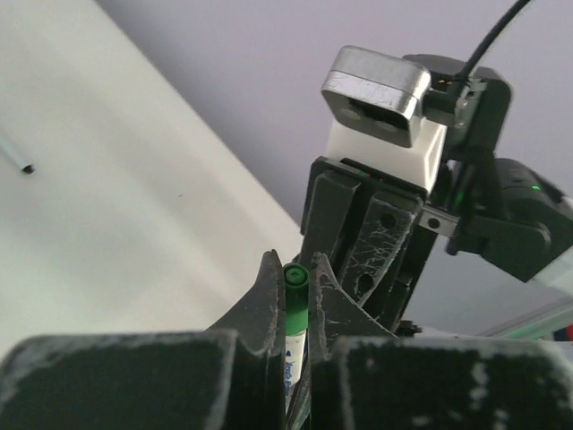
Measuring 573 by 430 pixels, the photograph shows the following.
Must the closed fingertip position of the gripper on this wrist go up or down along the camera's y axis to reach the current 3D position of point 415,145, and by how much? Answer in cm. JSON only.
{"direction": "up", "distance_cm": 5.3}

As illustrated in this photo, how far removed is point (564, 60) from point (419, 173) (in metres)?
0.46

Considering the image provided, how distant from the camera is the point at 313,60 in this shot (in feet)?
2.00

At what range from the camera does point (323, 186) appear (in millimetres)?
203

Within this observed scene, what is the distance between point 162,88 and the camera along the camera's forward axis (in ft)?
1.87

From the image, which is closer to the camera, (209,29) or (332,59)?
(332,59)

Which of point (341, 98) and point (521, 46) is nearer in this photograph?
point (341, 98)

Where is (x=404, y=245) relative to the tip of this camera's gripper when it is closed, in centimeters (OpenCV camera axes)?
(5.3, -0.3, 3.9)

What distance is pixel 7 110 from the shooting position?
14.90 inches

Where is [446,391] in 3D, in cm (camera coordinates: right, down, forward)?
(1.3, 1.4, 3.1)

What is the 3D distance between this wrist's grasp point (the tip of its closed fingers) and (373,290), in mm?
64

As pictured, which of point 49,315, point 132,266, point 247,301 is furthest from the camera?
point 132,266

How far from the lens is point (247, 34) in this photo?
0.63 meters

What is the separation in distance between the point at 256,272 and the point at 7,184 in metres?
0.28

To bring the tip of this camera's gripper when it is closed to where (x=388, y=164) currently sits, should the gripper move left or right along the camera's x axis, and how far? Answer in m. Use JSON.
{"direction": "right", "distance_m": 0.048}

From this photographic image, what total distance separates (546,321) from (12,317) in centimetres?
71.8

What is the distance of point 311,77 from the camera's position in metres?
0.62

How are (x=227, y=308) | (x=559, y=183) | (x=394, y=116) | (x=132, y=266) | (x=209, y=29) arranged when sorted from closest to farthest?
(x=394, y=116) → (x=132, y=266) → (x=227, y=308) → (x=559, y=183) → (x=209, y=29)

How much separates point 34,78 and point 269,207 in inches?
13.02

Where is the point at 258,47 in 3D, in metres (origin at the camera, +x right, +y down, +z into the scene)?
(-0.045, -0.275, 0.631)

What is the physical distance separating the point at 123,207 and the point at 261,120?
33.5cm

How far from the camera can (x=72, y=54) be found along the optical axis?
48.0 centimetres

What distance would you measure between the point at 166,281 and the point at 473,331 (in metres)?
0.59

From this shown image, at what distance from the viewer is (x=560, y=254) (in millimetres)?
244

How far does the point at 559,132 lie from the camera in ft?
1.71

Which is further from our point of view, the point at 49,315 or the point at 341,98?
the point at 49,315

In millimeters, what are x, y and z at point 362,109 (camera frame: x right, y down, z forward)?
(35, -49, 178)
